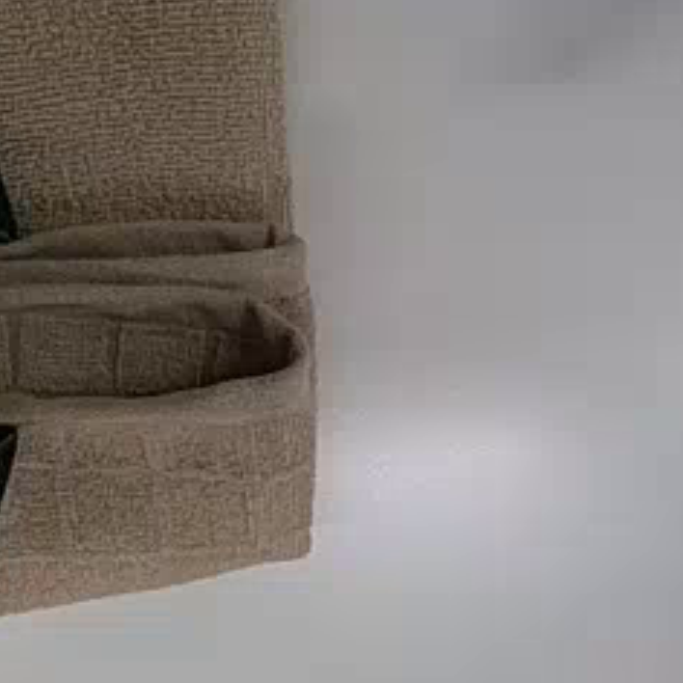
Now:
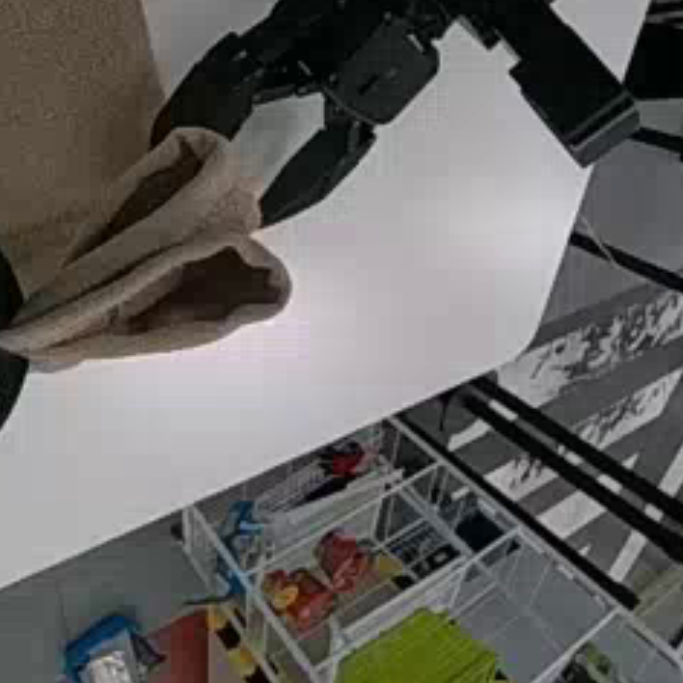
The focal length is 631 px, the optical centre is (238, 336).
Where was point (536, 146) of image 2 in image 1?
out of view
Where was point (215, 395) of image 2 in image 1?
[442, 633]
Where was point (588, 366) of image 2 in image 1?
out of view
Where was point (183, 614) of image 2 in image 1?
out of view
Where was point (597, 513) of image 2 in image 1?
out of view
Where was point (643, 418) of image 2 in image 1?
out of view
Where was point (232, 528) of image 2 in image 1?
out of view
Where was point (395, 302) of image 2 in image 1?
out of view
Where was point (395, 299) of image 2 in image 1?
out of view
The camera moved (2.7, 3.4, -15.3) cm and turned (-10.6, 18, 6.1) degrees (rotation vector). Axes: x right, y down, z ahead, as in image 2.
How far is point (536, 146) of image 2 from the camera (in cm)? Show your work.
Match in image 1: out of view, so can't triangulate
Estimated depth: about 58.5 cm
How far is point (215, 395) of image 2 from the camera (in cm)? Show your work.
Match in image 1: (442, 633)
Lens distortion: small
Corrected for the turn = (442, 633) rotated by (10.6, -18, -6.1) degrees = (252, 478)
Disparity in y = 478 - 395 = 83 px
Pixels from centre = 478 - 336 = 142 px
Depth = (focal length * move down - pixels from centre * move ahead) / disparity = (631 * 3.4 - 142 * (-15.3)) / 83 = (2145.4 - (-2172.6)) / 83 = 4318 / 83 = 52.0 cm
